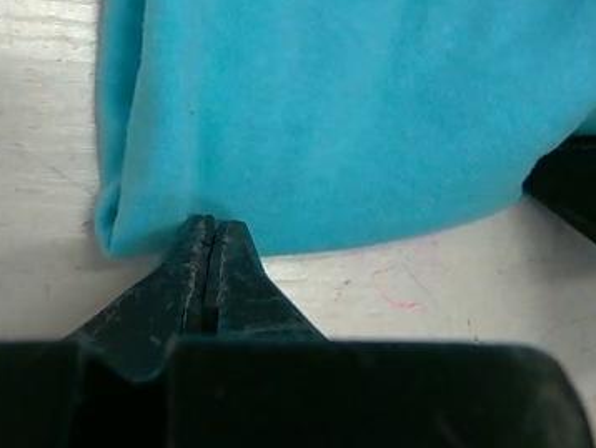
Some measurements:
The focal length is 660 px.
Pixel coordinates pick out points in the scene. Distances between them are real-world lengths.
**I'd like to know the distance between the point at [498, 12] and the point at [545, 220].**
2.7 in

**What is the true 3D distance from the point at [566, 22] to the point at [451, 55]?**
1.4 in

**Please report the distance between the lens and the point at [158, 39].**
5.3 in

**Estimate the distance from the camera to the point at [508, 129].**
6.9 in

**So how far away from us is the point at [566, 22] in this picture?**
7.0 in

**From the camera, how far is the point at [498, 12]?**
6.7 in

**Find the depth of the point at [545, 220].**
8.1 in

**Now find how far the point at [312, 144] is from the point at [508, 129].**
2.1 in

